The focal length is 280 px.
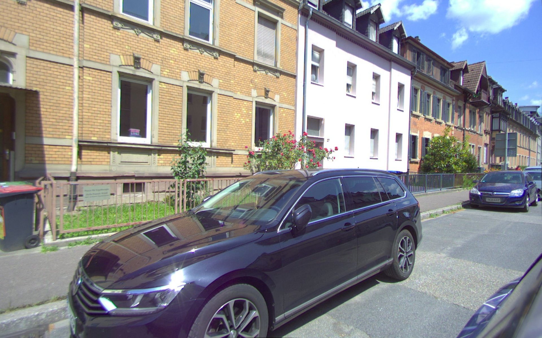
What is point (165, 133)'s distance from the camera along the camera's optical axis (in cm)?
847

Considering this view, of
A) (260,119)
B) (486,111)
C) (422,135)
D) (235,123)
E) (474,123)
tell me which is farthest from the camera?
(486,111)

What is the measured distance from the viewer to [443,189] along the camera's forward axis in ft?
51.8

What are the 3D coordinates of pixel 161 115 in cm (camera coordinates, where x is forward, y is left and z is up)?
(841, 318, 145)

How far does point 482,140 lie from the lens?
96.7ft

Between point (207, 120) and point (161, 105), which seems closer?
point (161, 105)

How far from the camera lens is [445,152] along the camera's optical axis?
17002mm

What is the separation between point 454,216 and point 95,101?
10905 millimetres

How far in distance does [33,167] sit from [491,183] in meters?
14.6

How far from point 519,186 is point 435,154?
9.06 m

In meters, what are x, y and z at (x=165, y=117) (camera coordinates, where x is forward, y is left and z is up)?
(8.48, 3.09, 1.43)

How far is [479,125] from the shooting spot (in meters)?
28.6

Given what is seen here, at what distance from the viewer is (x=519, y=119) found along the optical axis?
4145 cm

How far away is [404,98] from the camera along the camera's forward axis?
1819 cm

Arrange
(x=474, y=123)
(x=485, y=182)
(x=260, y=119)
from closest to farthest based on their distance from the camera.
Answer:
1. (x=485, y=182)
2. (x=260, y=119)
3. (x=474, y=123)

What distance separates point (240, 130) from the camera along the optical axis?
10360 mm

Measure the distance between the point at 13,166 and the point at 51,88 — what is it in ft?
6.45

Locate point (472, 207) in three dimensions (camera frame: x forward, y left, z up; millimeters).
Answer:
(10823, -7938, -1563)

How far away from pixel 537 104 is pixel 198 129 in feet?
310

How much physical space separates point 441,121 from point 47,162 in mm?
25013

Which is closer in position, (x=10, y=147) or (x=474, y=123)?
(x=10, y=147)

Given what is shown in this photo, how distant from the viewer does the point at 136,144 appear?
7.88 m
